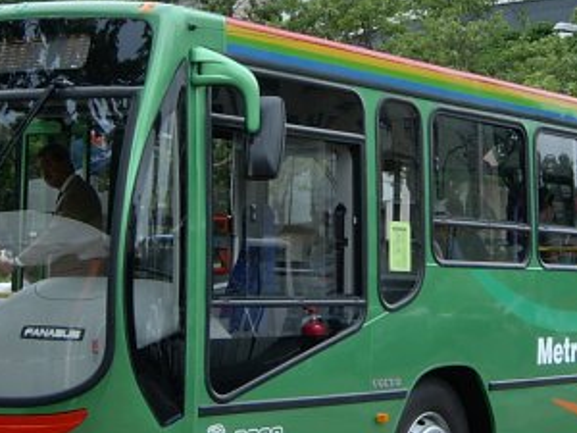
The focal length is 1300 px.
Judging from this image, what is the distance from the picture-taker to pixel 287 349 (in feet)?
22.6

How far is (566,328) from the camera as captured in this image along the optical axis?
9.06 metres

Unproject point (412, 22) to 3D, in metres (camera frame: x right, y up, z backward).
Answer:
(3.30, 5.16, -34.38)

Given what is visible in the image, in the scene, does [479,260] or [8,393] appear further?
[479,260]

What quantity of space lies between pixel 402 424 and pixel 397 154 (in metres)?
1.58

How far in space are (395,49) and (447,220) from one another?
2340 centimetres

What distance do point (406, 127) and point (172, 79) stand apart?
1.94 metres

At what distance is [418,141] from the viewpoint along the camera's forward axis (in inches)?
311

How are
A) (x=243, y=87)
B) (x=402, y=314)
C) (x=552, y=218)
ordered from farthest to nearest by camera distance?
(x=552, y=218) > (x=402, y=314) > (x=243, y=87)

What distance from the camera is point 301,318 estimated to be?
7.02m

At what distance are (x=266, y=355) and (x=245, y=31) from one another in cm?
170

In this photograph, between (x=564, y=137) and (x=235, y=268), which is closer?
(x=235, y=268)

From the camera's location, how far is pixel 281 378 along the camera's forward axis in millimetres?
6804

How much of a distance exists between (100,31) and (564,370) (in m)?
4.28

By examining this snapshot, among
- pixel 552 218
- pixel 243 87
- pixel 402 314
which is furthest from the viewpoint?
pixel 552 218

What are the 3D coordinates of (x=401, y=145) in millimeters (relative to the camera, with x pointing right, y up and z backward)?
(674, 426, -7769)

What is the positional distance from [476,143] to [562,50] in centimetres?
2649

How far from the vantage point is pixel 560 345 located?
29.5ft

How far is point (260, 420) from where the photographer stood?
21.8ft

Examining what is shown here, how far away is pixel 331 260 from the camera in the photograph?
7.24 meters

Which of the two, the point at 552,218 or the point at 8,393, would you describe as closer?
the point at 8,393

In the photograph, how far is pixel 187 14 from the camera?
21.3 ft

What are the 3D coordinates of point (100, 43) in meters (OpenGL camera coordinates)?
(-0.94, 0.86, -6.51)
